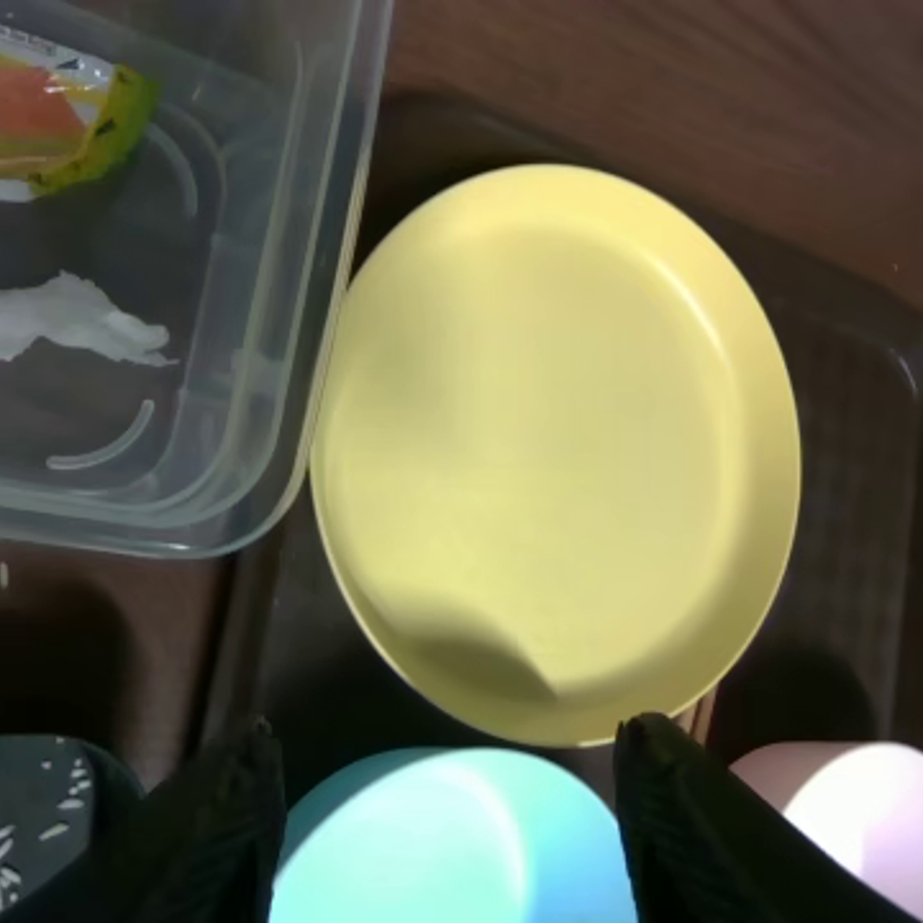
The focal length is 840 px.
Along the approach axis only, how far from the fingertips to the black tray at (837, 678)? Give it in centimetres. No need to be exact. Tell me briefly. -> About 19 cm along the axis.
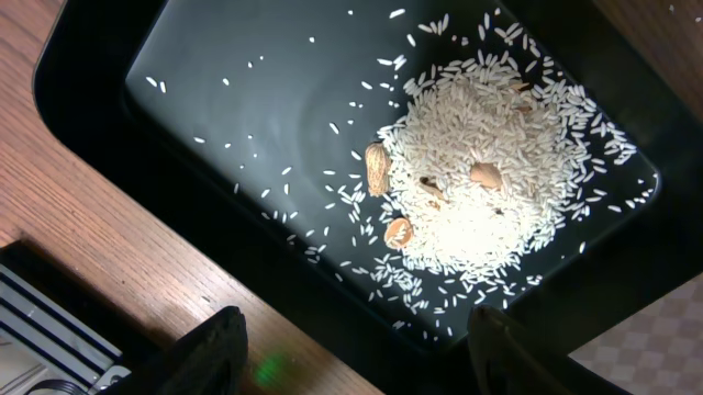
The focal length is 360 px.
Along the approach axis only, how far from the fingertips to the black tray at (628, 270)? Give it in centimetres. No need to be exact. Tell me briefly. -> About 7 cm along the axis.
